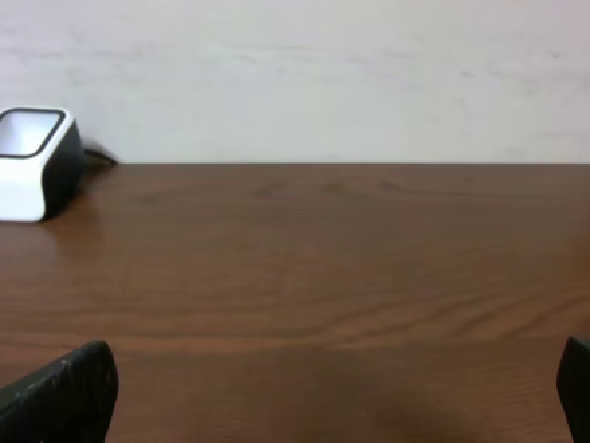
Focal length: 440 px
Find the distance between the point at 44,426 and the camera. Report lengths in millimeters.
around 75 mm
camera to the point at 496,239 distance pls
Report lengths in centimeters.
around 46.1 cm
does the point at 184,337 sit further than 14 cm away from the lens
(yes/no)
yes
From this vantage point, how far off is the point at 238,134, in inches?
around 23.7 in
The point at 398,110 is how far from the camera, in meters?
around 0.600 m
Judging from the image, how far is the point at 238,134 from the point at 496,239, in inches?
around 14.1 in
